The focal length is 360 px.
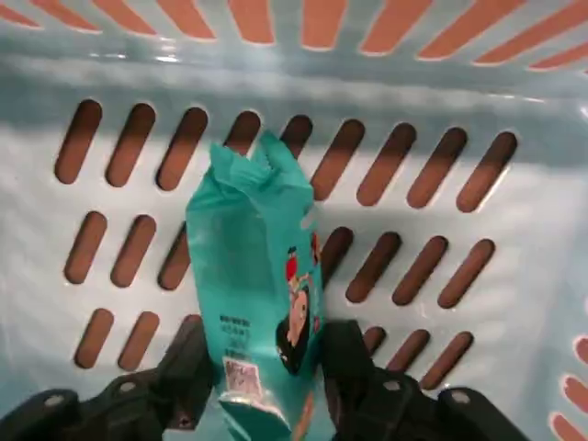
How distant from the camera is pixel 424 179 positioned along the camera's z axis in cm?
15.4

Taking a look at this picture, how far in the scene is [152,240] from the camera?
0.160m

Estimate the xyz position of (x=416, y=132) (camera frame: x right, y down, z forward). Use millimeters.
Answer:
(50, -38, 149)

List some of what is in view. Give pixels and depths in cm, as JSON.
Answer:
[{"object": "basket", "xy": [514, 249], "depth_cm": 16.1}]

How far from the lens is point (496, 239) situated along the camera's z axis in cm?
16.0

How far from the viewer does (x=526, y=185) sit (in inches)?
6.06

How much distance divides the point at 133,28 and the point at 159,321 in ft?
0.409

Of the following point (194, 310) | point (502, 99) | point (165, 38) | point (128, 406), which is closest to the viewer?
point (128, 406)

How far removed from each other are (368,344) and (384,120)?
10.7cm

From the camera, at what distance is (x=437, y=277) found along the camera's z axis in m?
0.165

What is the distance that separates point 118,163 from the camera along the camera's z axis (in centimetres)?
15.2

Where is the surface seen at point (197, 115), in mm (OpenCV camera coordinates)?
(-41, -45, 147)

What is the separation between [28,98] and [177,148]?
63mm

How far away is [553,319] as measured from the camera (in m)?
0.164

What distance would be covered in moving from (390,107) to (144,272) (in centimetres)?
13.1

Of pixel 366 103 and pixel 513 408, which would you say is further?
pixel 513 408

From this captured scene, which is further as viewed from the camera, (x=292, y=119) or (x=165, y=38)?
(x=292, y=119)

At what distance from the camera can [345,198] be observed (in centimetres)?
15.6
